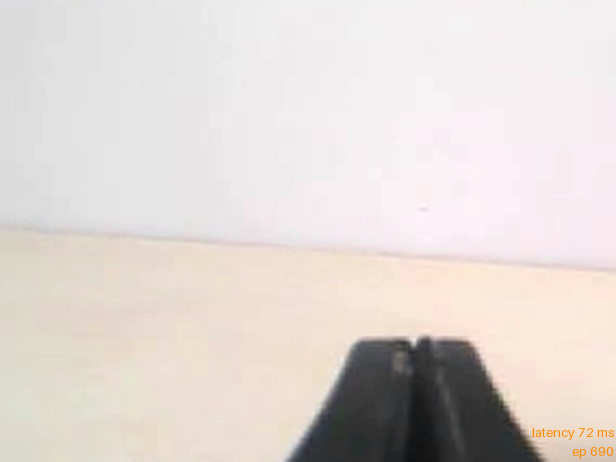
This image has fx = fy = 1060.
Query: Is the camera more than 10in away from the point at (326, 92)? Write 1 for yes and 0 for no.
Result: 1
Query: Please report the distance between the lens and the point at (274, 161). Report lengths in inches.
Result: 25.0
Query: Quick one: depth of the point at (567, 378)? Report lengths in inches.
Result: 21.1
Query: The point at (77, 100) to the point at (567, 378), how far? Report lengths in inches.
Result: 12.6
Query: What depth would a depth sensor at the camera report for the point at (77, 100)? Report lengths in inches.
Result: 25.0
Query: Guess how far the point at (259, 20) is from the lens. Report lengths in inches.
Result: 23.2
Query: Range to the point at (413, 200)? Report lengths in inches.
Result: 24.8
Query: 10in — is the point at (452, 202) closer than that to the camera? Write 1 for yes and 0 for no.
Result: 0
